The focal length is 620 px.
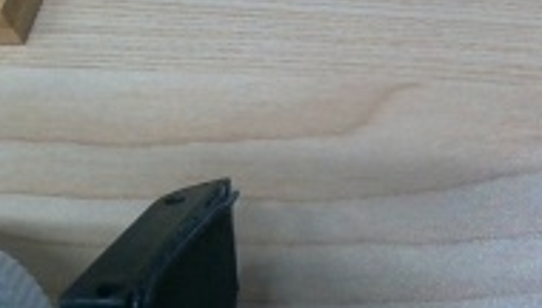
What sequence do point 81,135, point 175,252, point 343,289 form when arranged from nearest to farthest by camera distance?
point 175,252
point 343,289
point 81,135

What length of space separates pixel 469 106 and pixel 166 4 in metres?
0.07

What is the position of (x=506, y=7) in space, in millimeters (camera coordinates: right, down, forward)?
(53, -33, 135)

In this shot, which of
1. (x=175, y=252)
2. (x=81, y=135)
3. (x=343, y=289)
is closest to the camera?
(x=175, y=252)

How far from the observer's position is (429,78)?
12.7cm

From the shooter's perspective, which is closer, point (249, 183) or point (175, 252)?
point (175, 252)

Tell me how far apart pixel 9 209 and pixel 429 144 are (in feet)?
0.26

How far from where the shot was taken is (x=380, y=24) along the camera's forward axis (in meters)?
0.14

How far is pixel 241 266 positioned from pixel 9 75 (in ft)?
0.23

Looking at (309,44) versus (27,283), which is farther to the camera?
(309,44)

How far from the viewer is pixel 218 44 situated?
0.14 meters

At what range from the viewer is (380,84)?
0.418 ft

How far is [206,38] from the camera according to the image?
0.14m

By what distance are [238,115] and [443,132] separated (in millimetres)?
41

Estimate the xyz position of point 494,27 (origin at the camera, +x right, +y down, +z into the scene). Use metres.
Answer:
(0.049, -0.028, 0.132)

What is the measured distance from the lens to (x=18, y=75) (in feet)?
0.46

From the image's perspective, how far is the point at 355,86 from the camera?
0.13 meters

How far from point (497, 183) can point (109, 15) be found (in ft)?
0.30

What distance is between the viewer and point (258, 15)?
0.14 m

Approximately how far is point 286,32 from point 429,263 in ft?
0.20

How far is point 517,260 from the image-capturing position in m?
0.10

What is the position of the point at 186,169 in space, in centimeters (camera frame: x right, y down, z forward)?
(-1.5, 0.3, 12.2)

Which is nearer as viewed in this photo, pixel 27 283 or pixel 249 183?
pixel 27 283
